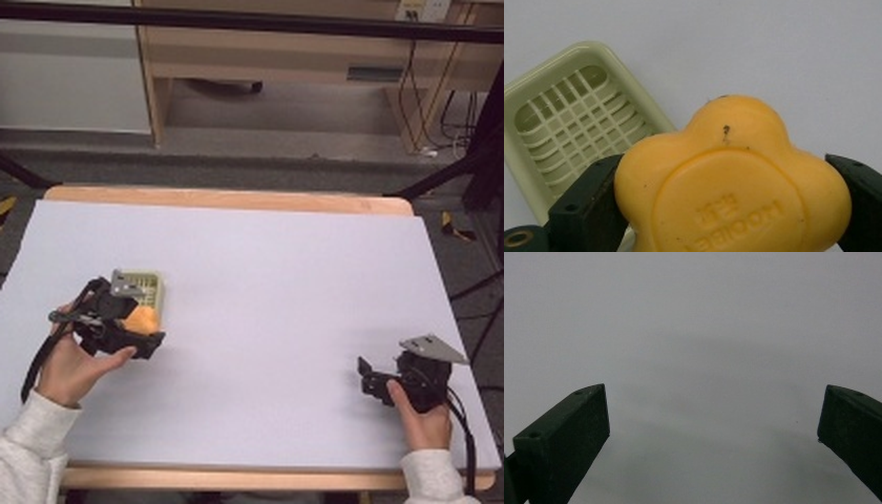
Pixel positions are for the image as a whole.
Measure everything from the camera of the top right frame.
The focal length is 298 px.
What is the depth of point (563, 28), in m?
0.23
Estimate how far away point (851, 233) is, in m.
0.08
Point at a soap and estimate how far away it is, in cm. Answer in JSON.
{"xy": [732, 212], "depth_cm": 6.6}
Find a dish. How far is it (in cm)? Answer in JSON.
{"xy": [567, 122], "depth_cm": 18.5}
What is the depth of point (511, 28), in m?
0.23
